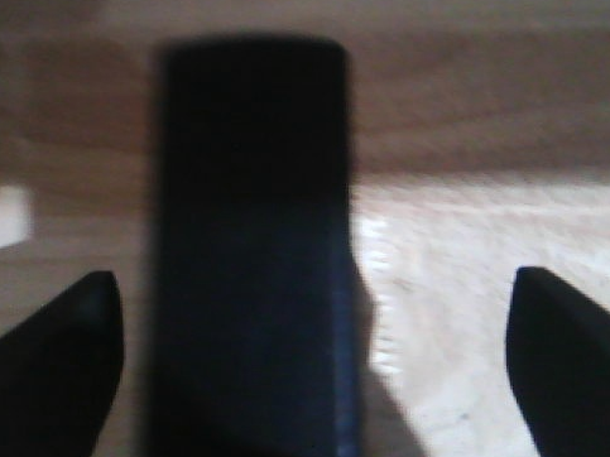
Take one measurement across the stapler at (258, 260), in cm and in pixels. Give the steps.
Real size ≈ 3.8 cm
Edge pixels: (153, 260), (354, 260)
Size in the image = 354 − 153 = 201 px
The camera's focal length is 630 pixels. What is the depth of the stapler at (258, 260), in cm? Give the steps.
Distance = focal length × real size / size in the image = 630 × 3.8 / 201 = 11.9 cm
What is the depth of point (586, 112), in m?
0.218
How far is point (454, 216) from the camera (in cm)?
19.5
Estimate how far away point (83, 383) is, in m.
0.102
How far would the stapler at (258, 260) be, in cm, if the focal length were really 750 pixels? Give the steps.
Distance = focal length × real size / size in the image = 750 × 3.8 / 201 = 14.2 cm
